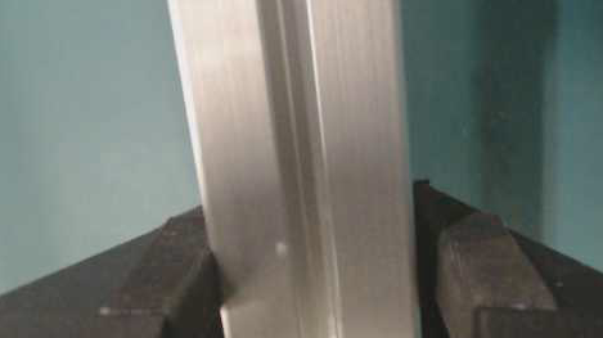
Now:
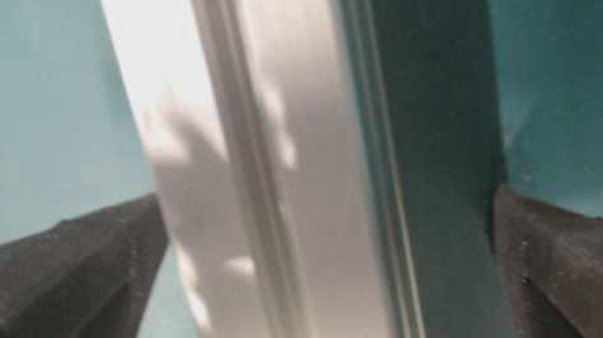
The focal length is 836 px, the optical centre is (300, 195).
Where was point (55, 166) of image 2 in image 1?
[104, 96]
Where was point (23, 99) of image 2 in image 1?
[81, 34]
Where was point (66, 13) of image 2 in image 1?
out of view
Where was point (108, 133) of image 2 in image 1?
[153, 68]
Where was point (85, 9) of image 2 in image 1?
out of view
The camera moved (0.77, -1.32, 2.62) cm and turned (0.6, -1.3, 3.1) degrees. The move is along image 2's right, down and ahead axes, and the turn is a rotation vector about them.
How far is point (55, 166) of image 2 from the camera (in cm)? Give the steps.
Match in image 1: (104, 96)
Lens distortion: small
Without the rotation = (104, 96) rotated by (-0.6, 1.3, -3.1) degrees = (119, 116)
Parallax in x = 119 - 55 = 64 px
Pixels from centre = 119 - 300 = -181 px
Depth = (focal length * move right - pixels from centre * move ahead) / parallax = (836 * 0.77 - (-181) * 2.62) / 64 = (643.72 - (-474.22)) / 64 = 1117.94 / 64 = 17.5 cm
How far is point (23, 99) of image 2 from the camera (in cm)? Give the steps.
Match in image 1: (81, 34)
Lens distortion: small
Without the rotation = (81, 34) rotated by (-0.6, 1.3, -3.1) degrees = (93, 55)
Parallax in x = 93 - 23 = 70 px
Pixels from centre = 93 - 300 = -207 px
Depth = (focal length * move right - pixels from centre * move ahead) / parallax = (836 * 0.77 - (-207) * 2.62) / 70 = (643.72 - (-542.34)) / 70 = 1186.06 / 70 = 16.9 cm
